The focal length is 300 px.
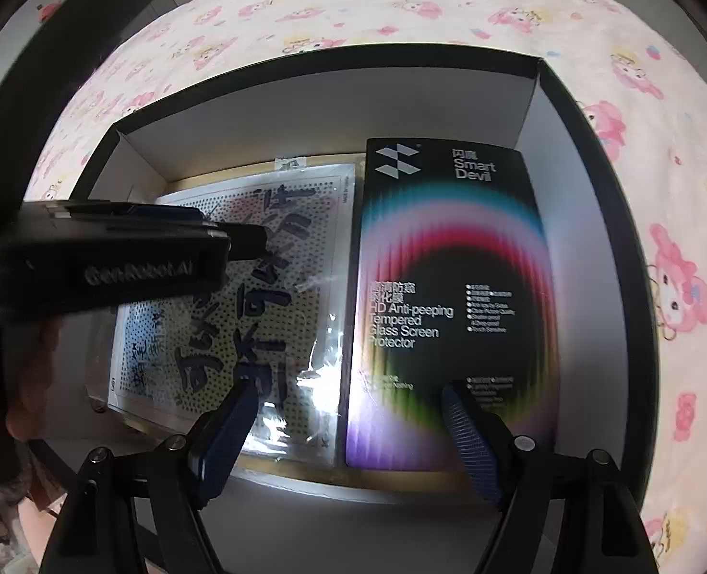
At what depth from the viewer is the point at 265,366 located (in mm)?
139

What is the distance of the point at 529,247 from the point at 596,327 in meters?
0.061

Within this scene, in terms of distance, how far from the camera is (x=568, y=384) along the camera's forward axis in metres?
0.107

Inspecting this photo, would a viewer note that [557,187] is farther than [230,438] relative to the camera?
Yes

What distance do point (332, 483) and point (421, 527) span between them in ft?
0.186

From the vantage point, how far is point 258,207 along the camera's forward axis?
0.168 m

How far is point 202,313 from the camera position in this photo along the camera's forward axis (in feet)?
0.496

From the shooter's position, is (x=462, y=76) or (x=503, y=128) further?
(x=503, y=128)

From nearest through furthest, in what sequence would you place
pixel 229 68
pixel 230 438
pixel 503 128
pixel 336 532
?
pixel 230 438 < pixel 336 532 < pixel 503 128 < pixel 229 68

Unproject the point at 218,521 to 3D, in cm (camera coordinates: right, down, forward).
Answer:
(-7.2, 12.3, 10.7)

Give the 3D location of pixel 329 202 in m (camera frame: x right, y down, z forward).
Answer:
(-0.013, -0.048, 0.162)

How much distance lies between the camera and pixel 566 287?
0.119 meters

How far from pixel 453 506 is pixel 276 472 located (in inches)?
3.98

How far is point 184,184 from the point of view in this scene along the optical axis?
0.216 metres

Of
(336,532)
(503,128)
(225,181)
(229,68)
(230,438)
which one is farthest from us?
(229,68)

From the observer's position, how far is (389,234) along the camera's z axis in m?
0.148

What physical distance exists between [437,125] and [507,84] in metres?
0.053

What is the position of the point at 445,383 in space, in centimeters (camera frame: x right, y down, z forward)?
(4.1, 4.3, 12.2)

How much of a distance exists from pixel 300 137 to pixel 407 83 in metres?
0.081

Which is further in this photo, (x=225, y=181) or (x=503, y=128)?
(x=225, y=181)

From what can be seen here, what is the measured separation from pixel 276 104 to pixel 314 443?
7.45 inches

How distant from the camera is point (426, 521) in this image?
0.118m

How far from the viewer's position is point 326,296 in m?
0.145
